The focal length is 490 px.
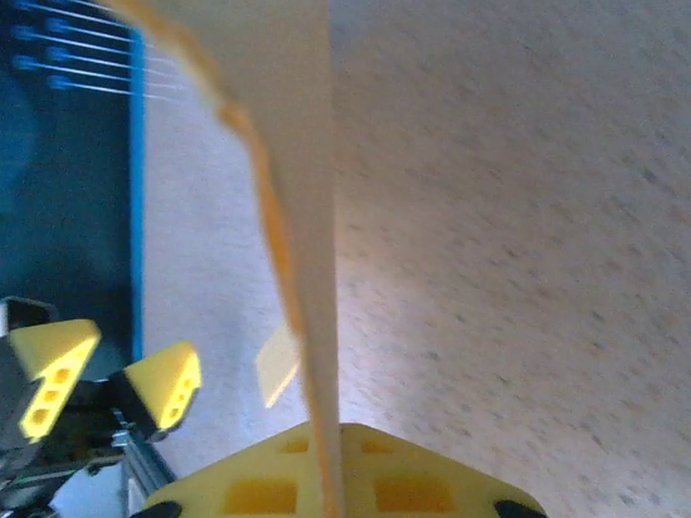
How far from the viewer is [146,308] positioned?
25.69 inches

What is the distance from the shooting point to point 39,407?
0.25 metres

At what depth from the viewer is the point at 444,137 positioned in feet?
0.78

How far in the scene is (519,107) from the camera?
20.5cm

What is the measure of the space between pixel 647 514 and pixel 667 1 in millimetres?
171

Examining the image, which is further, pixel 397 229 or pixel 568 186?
pixel 397 229

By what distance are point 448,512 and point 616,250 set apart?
144mm

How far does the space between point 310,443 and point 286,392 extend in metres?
0.29

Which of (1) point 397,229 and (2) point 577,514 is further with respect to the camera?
(1) point 397,229

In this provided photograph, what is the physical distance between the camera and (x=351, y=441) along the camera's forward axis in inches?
3.18

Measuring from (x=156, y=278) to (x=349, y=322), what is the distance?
0.39 meters

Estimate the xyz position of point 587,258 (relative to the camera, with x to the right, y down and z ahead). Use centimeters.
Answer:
(8.9, 0.0, 18.5)

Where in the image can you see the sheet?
(296, 196)

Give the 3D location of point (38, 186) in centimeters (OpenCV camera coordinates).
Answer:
(-42.0, -9.9, 65.7)

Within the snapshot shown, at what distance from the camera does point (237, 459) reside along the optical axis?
7.4 cm

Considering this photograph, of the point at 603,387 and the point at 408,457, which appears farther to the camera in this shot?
the point at 603,387

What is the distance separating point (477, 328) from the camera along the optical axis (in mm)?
225

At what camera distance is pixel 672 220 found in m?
0.16
